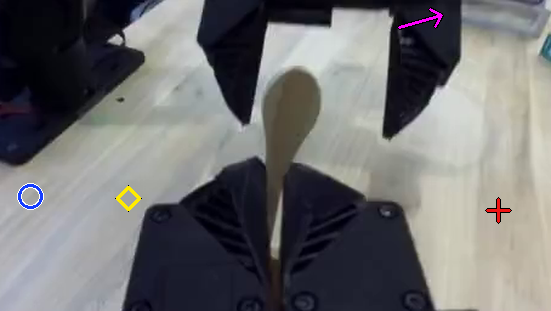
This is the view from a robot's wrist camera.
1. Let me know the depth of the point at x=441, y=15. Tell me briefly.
The depth is 0.293 m.
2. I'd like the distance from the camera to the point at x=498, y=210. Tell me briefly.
Maybe 0.370 m.
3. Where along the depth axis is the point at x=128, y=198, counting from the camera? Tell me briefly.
The depth is 0.368 m.
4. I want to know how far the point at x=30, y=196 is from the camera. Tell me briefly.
0.367 m or so.
